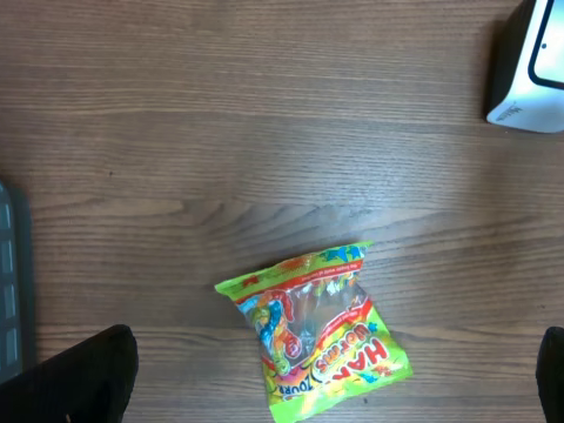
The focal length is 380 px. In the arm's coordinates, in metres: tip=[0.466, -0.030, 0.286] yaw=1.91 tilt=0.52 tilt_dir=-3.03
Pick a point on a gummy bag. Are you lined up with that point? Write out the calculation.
Gummy bag: at (334, 357)
Where the gripper would land: (295, 263)
Gap right in the image ~ 0.038 m
Gap up in the image ~ -0.088 m
Image right, in the arm's axes = (cos(yaw), sin(yaw)) = (cos(1.91), sin(1.91)) = (-0.333, 0.943)
Image up, in the arm's axes = (-sin(yaw), cos(yaw)) = (-0.943, -0.333)
Move = gap right * image right + gap up * image up = 0.038 * (-0.333, 0.943) + (-0.088) * (-0.943, -0.333) = (0.070, 0.065) m
Goal = tip + move = (0.466, -0.030) + (0.070, 0.065) = (0.536, 0.035) m
Length of the move = sqrt(0.070**2 + 0.065**2) = 0.096 m
Lined up (within 0.02 m)? 0.096 >= 0.02, so no
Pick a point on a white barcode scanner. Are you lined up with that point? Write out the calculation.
White barcode scanner: at (558, 41)
Where the gripper would land: (295, 263)
Gap right in the image ~ 0.231 m
Gap up in the image ~ 0.203 m
Image right, in the arm's axes = (cos(yaw), sin(yaw)) = (cos(1.91), sin(1.91)) = (-0.333, 0.943)
Image up, in the arm's axes = (-sin(yaw), cos(yaw)) = (-0.943, -0.333)
Move = gap right * image right + gap up * image up = 0.231 * (-0.333, 0.943) + 0.203 * (-0.943, -0.333) = (-0.268, 0.150) m
Goal = tip + move = (0.466, -0.030) + (-0.268, 0.150) = (0.198, 0.120) m
Length of the move = sqrt((-0.268)**2 + 0.150**2) = 0.307 m
Lined up (within 0.02 m)? 0.307 >= 0.02, so no
